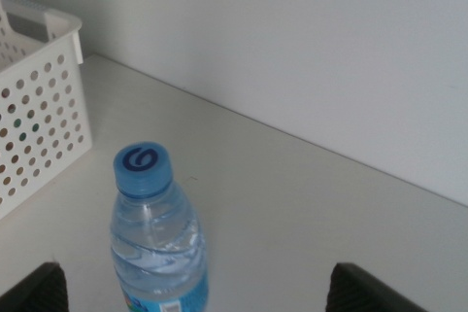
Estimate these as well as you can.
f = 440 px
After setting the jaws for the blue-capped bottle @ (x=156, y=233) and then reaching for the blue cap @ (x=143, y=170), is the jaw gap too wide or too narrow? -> Too wide.
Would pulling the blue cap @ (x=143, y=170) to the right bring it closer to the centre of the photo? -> Yes.
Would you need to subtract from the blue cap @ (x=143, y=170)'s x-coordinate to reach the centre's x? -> No.
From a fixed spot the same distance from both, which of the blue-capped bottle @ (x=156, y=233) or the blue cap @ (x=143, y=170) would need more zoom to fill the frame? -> The blue cap.
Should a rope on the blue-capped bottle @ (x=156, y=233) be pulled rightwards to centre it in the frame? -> Yes.
